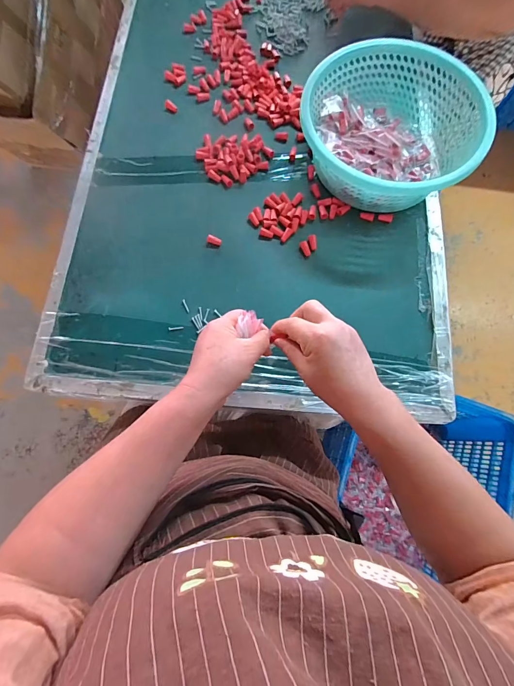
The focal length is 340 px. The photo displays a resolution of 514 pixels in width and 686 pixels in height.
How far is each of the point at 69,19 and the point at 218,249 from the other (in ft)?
3.60

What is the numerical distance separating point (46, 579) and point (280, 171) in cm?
60.5

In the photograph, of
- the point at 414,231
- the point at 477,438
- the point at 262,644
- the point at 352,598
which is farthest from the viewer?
the point at 477,438

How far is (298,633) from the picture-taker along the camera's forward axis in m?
0.17

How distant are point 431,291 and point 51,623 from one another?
1.847 ft

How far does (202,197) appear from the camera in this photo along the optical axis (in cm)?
56.3

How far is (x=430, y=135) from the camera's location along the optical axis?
1.906 feet

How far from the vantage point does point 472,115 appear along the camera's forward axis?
0.52 metres

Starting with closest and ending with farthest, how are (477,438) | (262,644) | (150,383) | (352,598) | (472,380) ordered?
(262,644)
(352,598)
(150,383)
(477,438)
(472,380)

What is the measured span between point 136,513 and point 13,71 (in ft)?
4.41

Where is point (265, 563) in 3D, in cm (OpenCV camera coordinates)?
(0.6, 14.0, 21.4)

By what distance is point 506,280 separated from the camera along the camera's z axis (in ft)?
4.45

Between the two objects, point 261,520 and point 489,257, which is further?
point 489,257

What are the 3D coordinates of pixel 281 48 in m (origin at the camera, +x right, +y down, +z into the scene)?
(0.049, -0.578, 0.660)

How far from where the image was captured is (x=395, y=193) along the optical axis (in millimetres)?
502

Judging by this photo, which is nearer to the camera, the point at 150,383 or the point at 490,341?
the point at 150,383

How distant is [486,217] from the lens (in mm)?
1424

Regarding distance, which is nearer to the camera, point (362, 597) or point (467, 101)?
point (362, 597)

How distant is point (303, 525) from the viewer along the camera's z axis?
306 mm

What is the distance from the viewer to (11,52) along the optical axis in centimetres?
98.2

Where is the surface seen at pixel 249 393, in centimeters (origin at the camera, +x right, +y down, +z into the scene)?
(-1.1, 7.1, 47.3)

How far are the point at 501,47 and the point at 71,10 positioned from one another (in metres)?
1.20

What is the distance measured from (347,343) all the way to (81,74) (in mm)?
1340
